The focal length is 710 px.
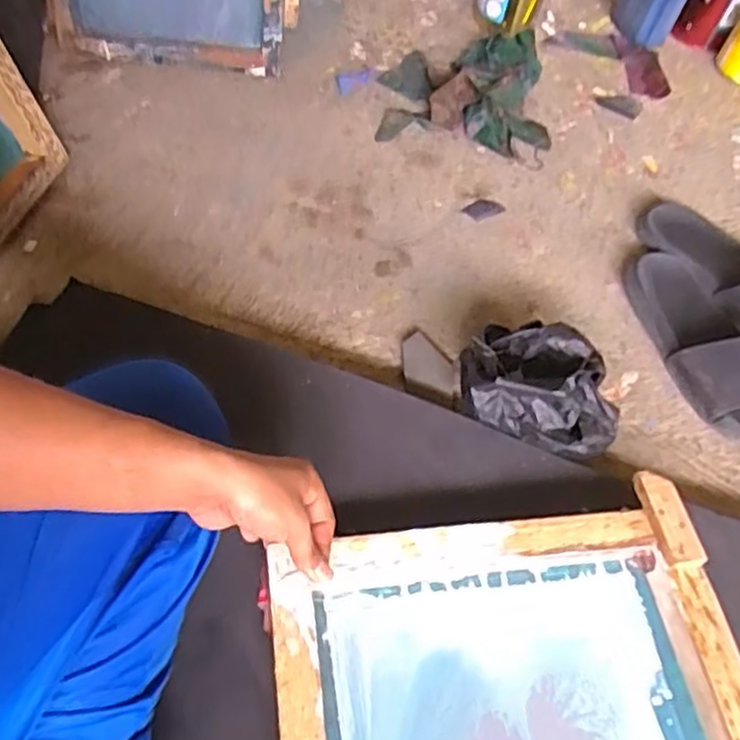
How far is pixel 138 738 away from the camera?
0.529m

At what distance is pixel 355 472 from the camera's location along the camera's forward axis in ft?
2.473

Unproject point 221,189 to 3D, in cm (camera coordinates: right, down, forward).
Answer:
(-20.0, -24.2, 91.6)

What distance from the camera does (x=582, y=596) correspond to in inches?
26.47

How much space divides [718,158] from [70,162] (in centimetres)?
92.8

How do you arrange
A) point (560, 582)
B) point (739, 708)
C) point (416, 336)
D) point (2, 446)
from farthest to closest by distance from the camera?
point (416, 336)
point (560, 582)
point (739, 708)
point (2, 446)

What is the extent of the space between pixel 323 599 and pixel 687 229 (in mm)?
671

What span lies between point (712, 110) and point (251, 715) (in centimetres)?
106.6

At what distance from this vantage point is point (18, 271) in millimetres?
801

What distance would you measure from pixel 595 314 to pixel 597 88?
0.445 meters

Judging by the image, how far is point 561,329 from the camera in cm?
77.7

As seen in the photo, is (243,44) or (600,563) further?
(243,44)

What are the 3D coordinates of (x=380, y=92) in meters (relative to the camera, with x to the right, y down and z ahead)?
(0.015, -0.433, 1.078)

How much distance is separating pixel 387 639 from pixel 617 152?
0.775 meters

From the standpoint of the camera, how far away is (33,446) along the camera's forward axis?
0.429 metres

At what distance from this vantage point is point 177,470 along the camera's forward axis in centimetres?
48.6

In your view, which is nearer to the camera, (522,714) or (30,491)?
(30,491)

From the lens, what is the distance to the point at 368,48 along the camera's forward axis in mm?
1127

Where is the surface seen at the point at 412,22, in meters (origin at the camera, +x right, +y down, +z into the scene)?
(0.072, -0.596, 1.182)

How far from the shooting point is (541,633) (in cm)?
65.2

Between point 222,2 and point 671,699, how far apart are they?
1.005 meters

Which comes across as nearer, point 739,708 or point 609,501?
point 739,708

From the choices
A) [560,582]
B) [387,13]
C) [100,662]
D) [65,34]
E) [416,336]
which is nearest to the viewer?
[100,662]
